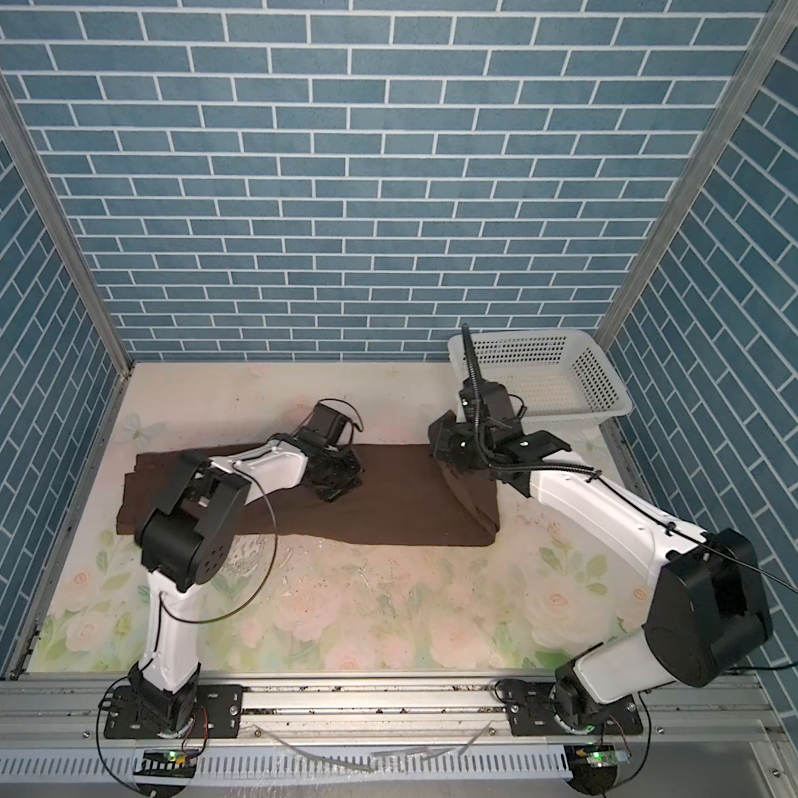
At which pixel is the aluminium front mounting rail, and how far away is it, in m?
(61, 711), 0.766 m
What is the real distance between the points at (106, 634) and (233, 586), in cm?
22.0
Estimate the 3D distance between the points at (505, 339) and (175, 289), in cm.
77.5
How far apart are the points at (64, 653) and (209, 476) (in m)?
0.497
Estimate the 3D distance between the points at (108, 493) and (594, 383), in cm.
108.9
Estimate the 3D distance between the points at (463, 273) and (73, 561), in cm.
97.2
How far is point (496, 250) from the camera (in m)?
1.029
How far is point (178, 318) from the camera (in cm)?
117.1
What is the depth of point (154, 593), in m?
0.576
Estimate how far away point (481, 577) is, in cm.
89.7
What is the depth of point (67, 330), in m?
1.020
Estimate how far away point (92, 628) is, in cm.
83.5
